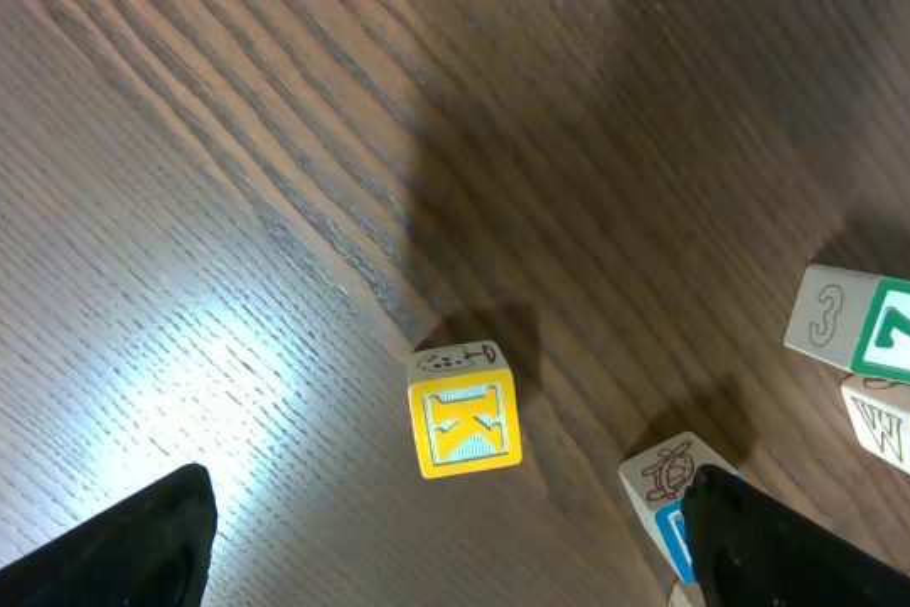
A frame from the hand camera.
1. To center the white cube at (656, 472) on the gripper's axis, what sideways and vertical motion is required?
2.8 inches to the right, 2.3 inches down.
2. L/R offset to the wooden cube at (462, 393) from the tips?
0.2 inches to the right.
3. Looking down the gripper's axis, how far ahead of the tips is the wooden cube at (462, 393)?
About 2.2 inches.
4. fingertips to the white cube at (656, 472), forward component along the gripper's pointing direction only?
About 2.7 inches.
